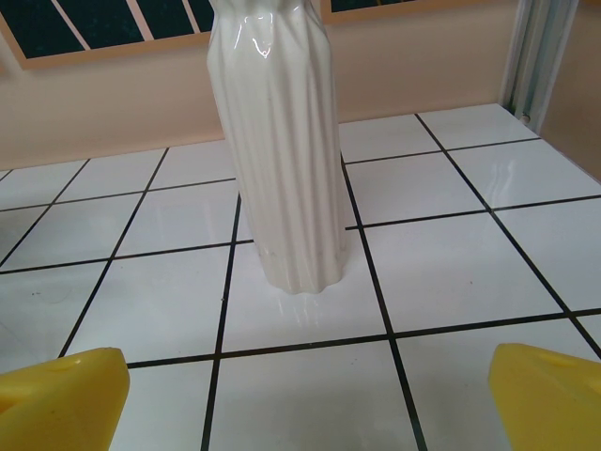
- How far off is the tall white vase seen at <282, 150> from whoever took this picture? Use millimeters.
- About 176mm
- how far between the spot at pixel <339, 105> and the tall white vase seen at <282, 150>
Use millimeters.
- About 316mm
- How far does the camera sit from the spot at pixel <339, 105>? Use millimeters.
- About 464mm
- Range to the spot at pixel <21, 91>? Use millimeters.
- About 440mm
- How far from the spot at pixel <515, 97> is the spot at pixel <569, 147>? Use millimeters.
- About 96mm
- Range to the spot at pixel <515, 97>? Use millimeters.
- About 447mm
